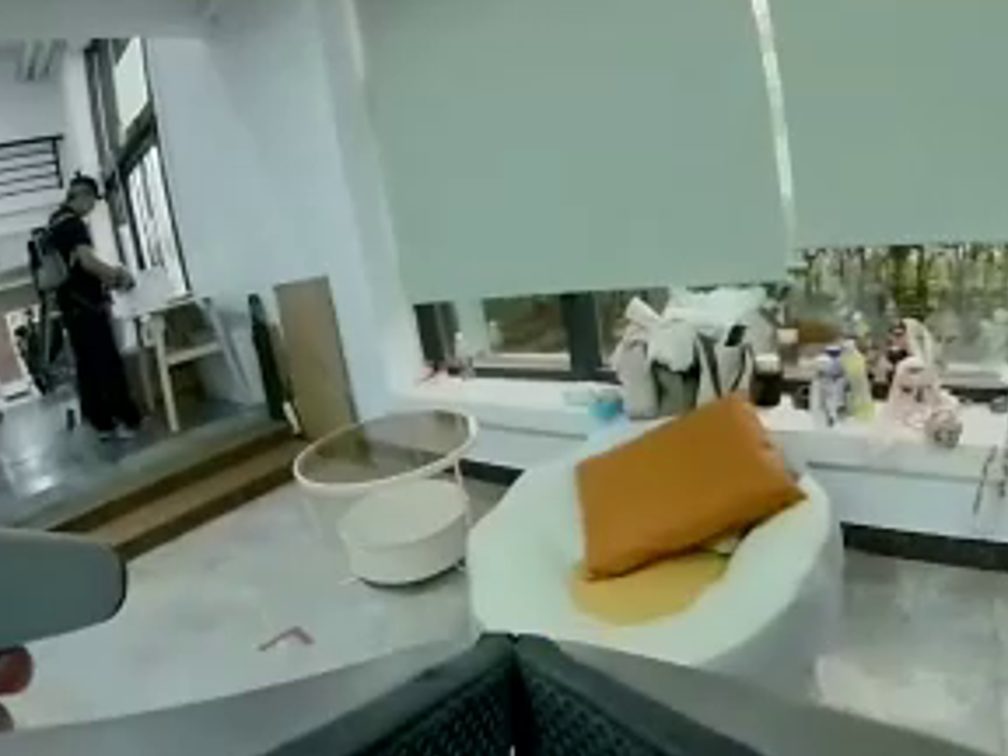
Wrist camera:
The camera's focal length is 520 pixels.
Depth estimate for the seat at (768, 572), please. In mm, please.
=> I'd say 967 millimetres.
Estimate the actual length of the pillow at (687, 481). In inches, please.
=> Probably 20.4 inches.
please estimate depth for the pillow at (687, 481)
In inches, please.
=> It's 48.3 inches away.
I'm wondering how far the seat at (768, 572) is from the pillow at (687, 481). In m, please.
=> Around 0.310 metres.
